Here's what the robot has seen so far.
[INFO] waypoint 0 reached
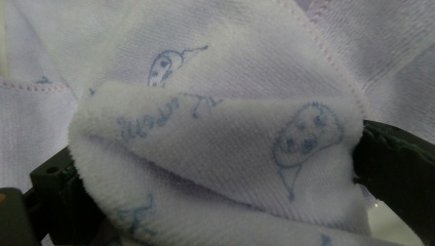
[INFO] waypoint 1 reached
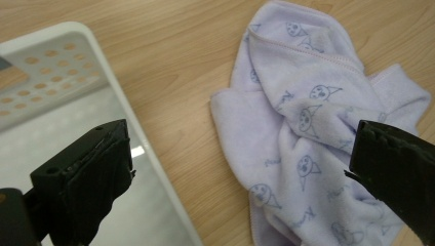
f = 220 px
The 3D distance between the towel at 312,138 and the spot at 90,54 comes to 8.3 in.
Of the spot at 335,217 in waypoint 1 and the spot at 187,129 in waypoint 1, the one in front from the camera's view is the spot at 335,217 in waypoint 1.
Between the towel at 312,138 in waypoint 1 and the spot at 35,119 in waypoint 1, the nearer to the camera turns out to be the towel at 312,138 in waypoint 1.
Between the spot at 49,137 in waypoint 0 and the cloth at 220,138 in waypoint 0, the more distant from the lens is the spot at 49,137 in waypoint 0.
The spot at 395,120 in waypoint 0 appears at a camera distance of 3.7 in.
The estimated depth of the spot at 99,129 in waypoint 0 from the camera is 2.4 in.
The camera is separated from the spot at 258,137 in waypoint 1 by 8.7 in.
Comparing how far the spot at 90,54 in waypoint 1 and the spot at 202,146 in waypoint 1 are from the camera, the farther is the spot at 202,146 in waypoint 1.
